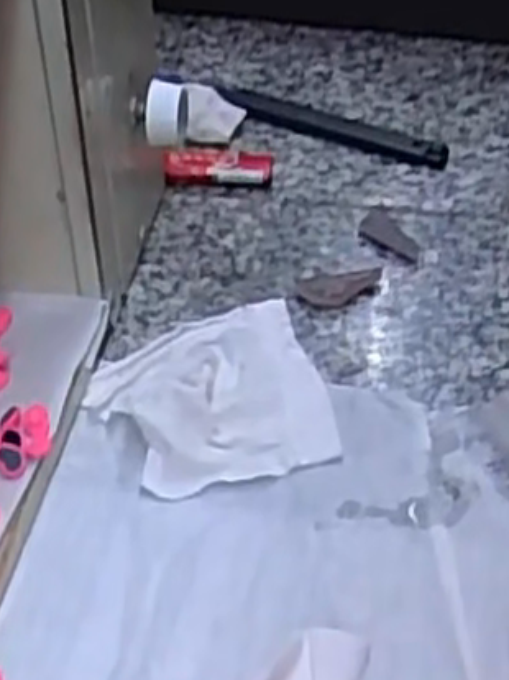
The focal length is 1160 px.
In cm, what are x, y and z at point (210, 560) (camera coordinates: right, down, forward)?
(-1.5, 7.6, 39.7)

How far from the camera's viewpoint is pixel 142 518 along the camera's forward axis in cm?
41.1

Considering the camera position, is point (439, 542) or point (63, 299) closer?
point (439, 542)

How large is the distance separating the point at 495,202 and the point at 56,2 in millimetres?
264

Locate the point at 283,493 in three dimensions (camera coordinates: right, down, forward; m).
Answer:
(0.010, 0.056, 0.420)

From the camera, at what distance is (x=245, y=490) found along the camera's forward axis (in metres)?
0.423

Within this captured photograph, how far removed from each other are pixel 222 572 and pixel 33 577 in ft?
0.213

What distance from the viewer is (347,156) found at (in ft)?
1.995

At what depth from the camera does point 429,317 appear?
1.648 ft

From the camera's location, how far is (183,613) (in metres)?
0.379

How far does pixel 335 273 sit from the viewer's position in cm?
52.6

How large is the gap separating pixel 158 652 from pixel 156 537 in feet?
0.161

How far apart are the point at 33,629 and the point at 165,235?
0.224 metres

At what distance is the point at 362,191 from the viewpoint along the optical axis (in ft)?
1.916

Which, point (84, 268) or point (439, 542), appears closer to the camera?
point (439, 542)

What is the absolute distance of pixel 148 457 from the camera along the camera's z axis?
43.0 cm

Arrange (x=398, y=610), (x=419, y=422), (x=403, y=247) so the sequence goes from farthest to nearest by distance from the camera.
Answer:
(x=403, y=247), (x=419, y=422), (x=398, y=610)

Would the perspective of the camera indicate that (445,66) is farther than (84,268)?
Yes

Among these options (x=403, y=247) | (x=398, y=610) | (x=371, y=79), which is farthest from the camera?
(x=371, y=79)

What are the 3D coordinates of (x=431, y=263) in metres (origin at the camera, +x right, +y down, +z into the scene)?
(0.080, -0.034, 0.533)

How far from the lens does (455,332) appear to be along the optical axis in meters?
0.494

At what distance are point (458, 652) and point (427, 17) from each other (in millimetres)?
569

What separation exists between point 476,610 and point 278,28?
42.8 centimetres
